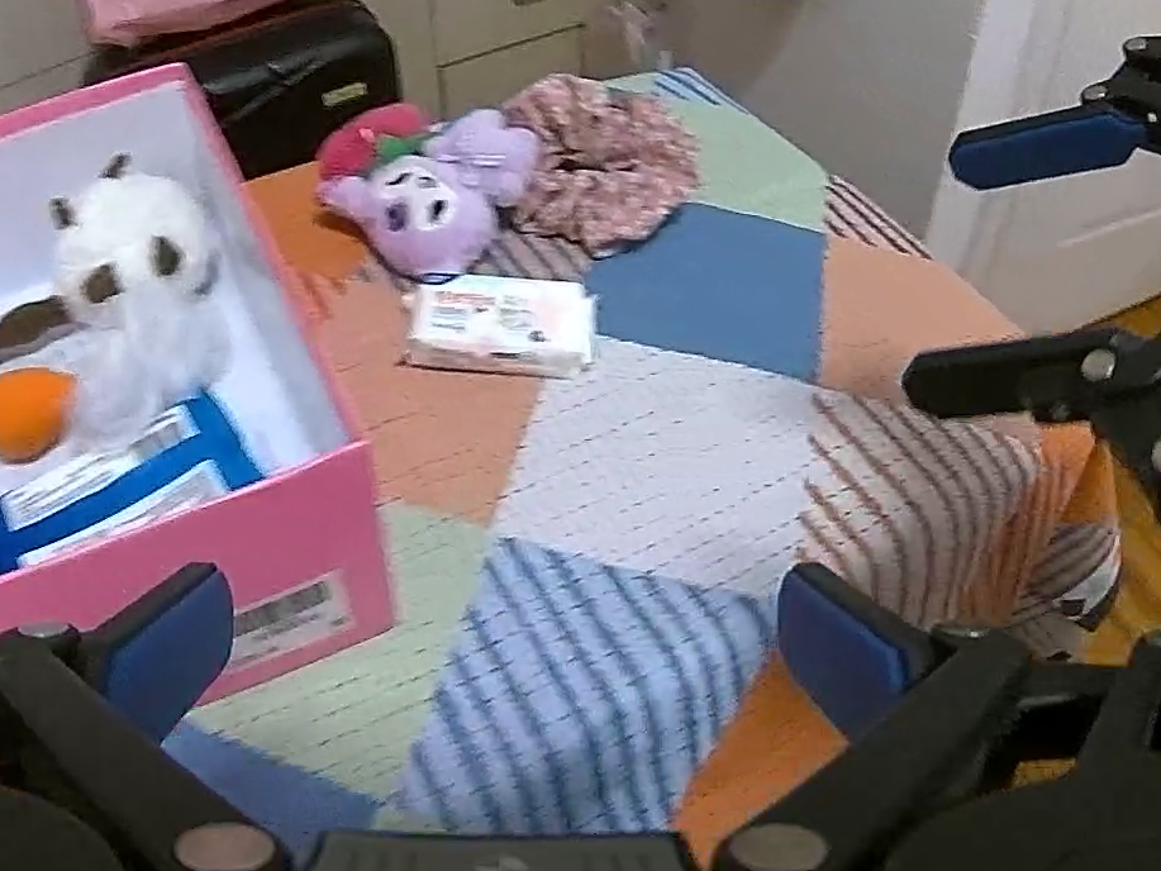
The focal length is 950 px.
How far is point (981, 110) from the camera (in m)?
0.903
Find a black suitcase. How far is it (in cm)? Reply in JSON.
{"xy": [307, 79], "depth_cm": 96.1}
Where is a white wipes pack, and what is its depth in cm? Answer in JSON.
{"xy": [502, 322], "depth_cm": 42.3}
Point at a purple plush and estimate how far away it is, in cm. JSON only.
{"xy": [433, 199], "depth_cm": 46.6}
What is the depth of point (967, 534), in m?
0.366
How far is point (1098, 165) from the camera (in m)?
0.201
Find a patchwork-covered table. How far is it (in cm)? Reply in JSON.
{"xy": [676, 460], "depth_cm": 39.2}
